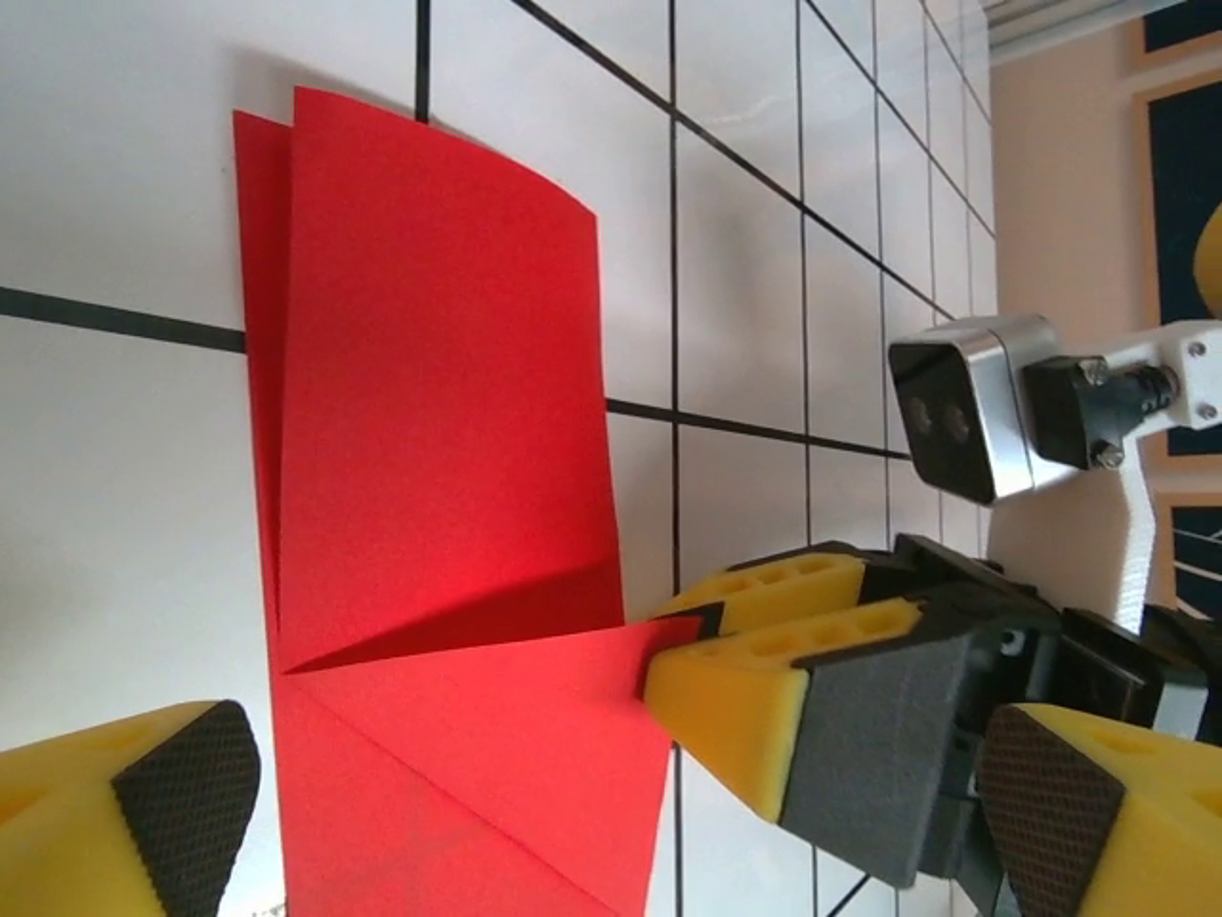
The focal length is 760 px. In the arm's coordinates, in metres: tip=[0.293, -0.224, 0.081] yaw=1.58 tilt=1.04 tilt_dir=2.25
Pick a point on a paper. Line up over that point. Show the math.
Paper: at (440, 363)
Where the gripper would land: (299, 675)
Gap right in the picture ≈ 0.029 m
Gap up in the picture ≈ 0.063 m
Picture right, in the arm's axes = (cos(yaw), sin(yaw)) = (cos(1.58), sin(1.58)) = (-0.009, 1.000)
Picture up, in the arm's axes = (-sin(yaw), cos(yaw)) = (-1.000, -0.009)
Move = gap right × picture right + gap up × picture up = 0.029 × (-0.009, 1.000) + 0.063 × (-1.000, -0.009) = (-0.063, 0.028) m
New position = tip + move = (0.293, -0.224) + (-0.063, 0.028) = (0.230, -0.196) m
Length of the move = √((-0.063)² + 0.028²) = 0.069 m
Already lined up (within 0.02 m)? 0.069 ≥ 0.02, so no
